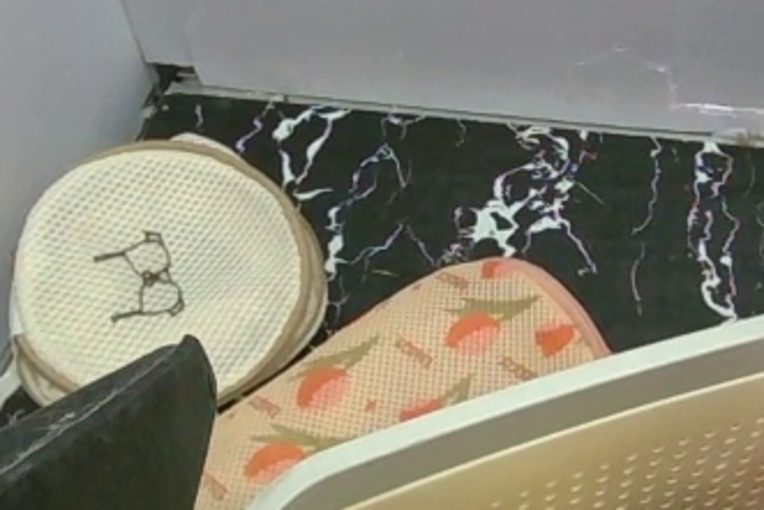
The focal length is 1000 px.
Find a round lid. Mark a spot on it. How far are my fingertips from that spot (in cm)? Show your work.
Where the fingertips would meet: at (501, 380), depth ≈ 14.9 cm
Round lid: at (169, 255), depth ≈ 55.2 cm
Forward = object depth − fingertip depth = 55.2 − 14.9 = 40.3 cm
Right of the fingertips ≈ -18.9 cm
Down from the fingertips ≈ -1.8 cm
Total distance = √(forward² + right² + down²) = √(40.3² + (-18.9)² + (-1.8)²) = 44.5 cm
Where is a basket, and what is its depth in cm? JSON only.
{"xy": [631, 453], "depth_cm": 34.9}
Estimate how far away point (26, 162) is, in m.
0.59
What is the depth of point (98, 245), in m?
0.54
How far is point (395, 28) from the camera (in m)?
0.66
